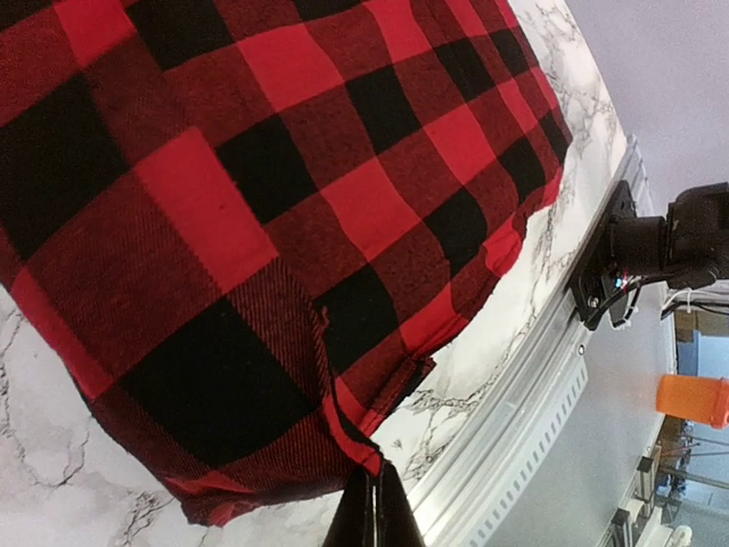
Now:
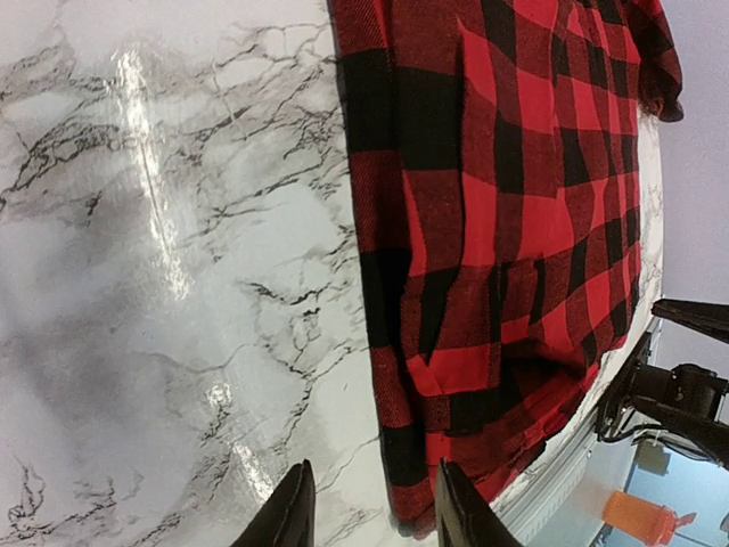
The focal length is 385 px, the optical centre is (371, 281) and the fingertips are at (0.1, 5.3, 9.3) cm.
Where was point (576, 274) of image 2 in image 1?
[384, 119]
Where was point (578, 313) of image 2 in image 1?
[419, 171]
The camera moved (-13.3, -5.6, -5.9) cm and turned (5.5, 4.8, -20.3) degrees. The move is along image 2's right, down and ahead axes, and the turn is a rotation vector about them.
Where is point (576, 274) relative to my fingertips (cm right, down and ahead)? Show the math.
In image 1: (384, 119)
Lens distortion: too large to triangulate
Estimated depth ≈ 25.7 cm
Right of the camera ≈ 15.2 cm
Down from the camera ≈ -0.5 cm
From the fingertips = (right, down, depth) − fingertips = (15.2, -0.5, 25.7) − (0.1, 5.3, 9.3) = (15.1, -5.8, 16.4) cm
Between the fingers? no
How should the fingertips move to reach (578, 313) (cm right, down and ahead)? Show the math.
In image 1: (419, 171)
Lens distortion: too large to triangulate
Estimated depth ≈ 26.4 cm
Right of the camera ≈ 15.7 cm
Down from the camera ≈ 2.5 cm
From the fingertips = (right, down, depth) − fingertips = (15.7, 2.5, 26.4) − (0.1, 5.3, 9.3) = (15.6, -2.8, 17.1) cm
Between the fingers? no
